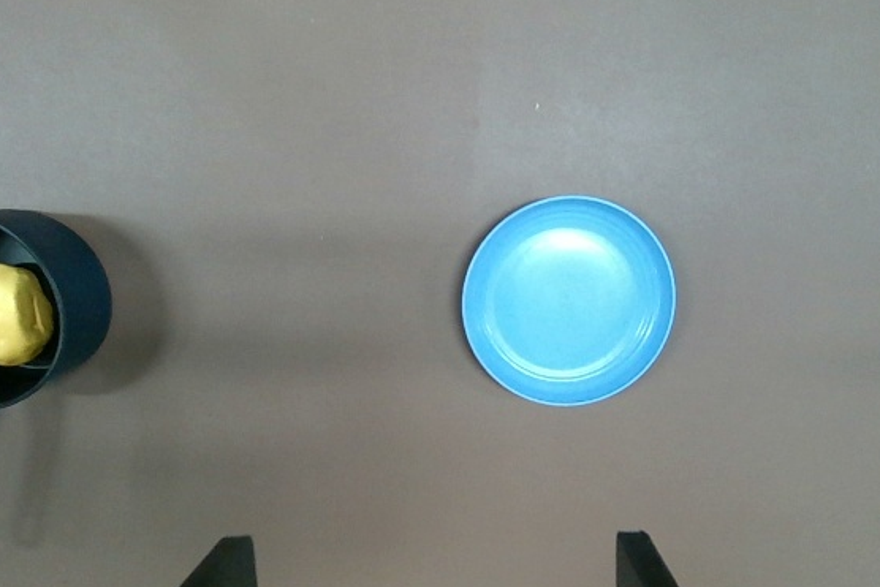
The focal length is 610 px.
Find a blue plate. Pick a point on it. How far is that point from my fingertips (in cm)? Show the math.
Where the fingertips would meet: at (436, 543), depth ~ 16.4 cm
Blue plate: at (570, 295), depth ~ 58.0 cm
Ahead = object depth - fingertip depth = 58.0 - 16.4 = 41.6 cm
Right of the fingertips ~ 9.9 cm
Down from the fingertips ~ -8.4 cm
Total distance = sqrt(ahead**2 + right**2 + down**2) = sqrt(41.6**2 + 9.9**2 + (-8.4)**2) = 43.6 cm
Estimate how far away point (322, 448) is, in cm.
61.4
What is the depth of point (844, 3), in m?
0.533
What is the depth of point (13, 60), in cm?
53.1
